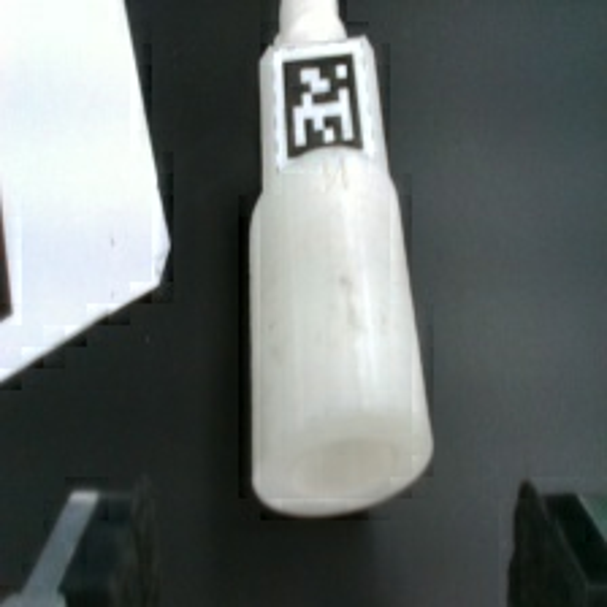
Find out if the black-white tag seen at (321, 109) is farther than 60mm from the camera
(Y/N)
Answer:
Y
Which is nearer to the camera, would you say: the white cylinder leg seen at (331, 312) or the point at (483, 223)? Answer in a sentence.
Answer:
Between the white cylinder leg seen at (331, 312) and the point at (483, 223), the one more in the foreground is the white cylinder leg seen at (331, 312).
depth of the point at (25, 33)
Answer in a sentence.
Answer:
The distance from the camera to the point at (25, 33) comes out to 152mm.
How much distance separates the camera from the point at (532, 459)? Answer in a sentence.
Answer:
The camera is separated from the point at (532, 459) by 128mm.
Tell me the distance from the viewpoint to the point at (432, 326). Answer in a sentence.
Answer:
Measured from the camera, the point at (432, 326) is 136mm away.
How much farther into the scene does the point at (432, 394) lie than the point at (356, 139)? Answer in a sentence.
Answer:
Depth-wise, the point at (432, 394) exceeds the point at (356, 139) by 27mm.
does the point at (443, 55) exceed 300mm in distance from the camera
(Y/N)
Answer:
N
